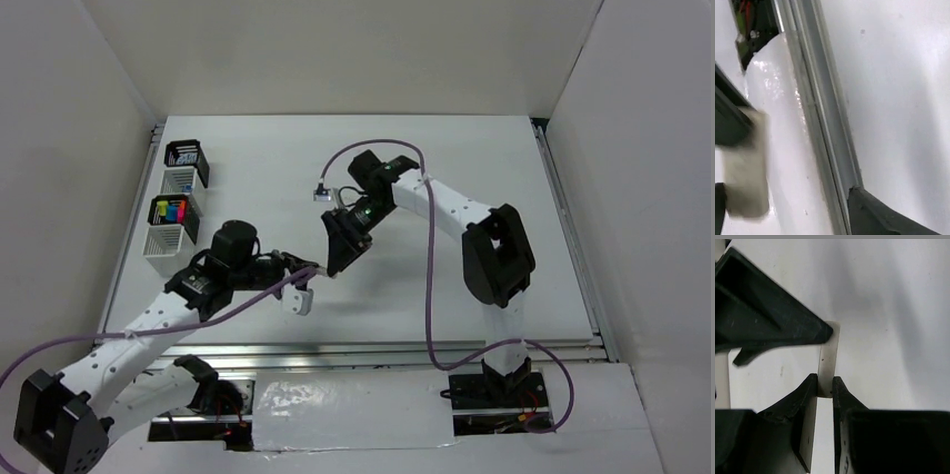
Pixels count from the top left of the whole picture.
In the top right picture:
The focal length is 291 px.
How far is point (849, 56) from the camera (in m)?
0.286
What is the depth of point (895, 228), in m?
0.088
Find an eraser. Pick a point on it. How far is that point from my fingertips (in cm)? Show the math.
Where the fingertips would meet: pixel (786, 190), depth ≈ 14.9 cm
Eraser: pixel (747, 170), depth ≈ 13.5 cm
Forward = object depth - fingertip depth = 13.5 - 14.9 = -1.4 cm
Right of the fingertips ≈ -1.8 cm
Down from the fingertips ≈ -1.1 cm
Straight-line distance = sqrt(forward^2 + right^2 + down^2) = sqrt((-1.4)^2 + (-1.8)^2 + (-1.1)^2) = 2.5 cm
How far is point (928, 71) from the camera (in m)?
0.224
